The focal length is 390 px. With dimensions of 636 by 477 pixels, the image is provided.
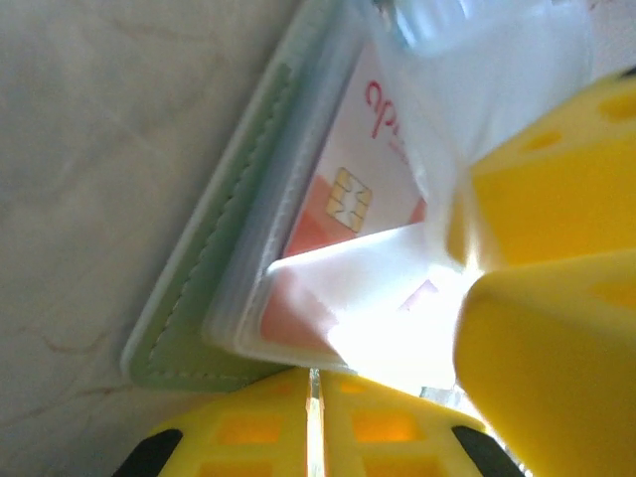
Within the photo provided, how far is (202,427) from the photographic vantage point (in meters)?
0.064

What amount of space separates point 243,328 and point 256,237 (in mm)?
15

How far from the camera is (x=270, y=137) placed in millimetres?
68

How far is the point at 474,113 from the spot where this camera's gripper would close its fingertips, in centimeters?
9.1

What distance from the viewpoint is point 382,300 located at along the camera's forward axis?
81mm

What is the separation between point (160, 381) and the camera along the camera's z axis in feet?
0.232

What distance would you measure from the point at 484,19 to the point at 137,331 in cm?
12.4

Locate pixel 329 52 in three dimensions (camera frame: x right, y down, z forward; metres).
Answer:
(0.003, -0.033, 0.068)

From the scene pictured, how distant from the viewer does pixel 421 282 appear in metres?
0.088

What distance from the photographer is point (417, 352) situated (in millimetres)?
94

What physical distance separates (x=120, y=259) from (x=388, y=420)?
0.054 meters

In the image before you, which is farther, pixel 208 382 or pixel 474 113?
pixel 474 113

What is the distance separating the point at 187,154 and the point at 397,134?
3.9 centimetres

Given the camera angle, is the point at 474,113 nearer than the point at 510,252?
No

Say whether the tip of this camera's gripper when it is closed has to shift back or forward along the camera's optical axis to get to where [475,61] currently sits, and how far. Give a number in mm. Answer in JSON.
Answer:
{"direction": "forward", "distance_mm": 21}

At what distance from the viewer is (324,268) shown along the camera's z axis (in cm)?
6.8

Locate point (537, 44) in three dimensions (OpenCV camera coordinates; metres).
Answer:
(0.081, -0.071, 0.139)

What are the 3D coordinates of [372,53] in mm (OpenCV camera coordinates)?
(10, -33, 68)

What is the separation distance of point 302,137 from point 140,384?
5.1 centimetres

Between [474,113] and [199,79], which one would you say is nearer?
[199,79]

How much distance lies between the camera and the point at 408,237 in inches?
3.23

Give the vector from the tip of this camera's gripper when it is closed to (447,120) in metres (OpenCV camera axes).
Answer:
(0.037, -0.068, 0.016)

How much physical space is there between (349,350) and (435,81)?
0.073 metres

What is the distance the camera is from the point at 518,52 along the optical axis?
0.429ft

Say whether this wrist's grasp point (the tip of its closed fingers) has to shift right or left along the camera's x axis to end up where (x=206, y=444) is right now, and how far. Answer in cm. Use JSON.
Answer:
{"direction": "left", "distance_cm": 1.7}
